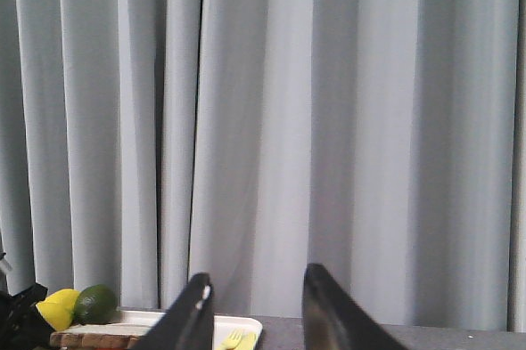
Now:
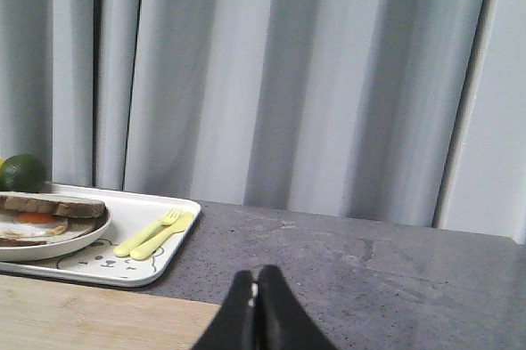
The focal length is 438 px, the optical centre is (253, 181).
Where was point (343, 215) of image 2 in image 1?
[409, 322]
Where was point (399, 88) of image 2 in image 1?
[448, 190]
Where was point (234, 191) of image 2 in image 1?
[293, 302]
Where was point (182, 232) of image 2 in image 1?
out of view
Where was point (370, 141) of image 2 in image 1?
[426, 244]
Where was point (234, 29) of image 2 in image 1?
[279, 152]
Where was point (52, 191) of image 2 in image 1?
[122, 318]
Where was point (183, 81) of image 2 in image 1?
[236, 201]
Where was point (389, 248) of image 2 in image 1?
out of view
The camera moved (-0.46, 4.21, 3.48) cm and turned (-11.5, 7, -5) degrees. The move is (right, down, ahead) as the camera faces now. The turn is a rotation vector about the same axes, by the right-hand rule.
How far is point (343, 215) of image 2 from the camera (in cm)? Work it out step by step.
Same point in image 1: (409, 322)
Lens distortion: small
Without the rotation = (409, 322) rotated by (11.5, -7, 5) degrees = (337, 236)
Parallax in y = 236 - 215 = 21 px
Pixels from centre = 236 - 181 = 55 px
Depth = (focal length * move down - pixels from centre * move ahead) / parallax = (438 * 4.21 - 55 * 3.48) / 21 = (1843.98 - 191.4) / 21 = 1652.58 / 21 = 78.7 cm
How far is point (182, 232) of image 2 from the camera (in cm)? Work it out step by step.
Same point in image 1: out of view, so can't triangulate
Depth by eye ≈ 62.8 cm
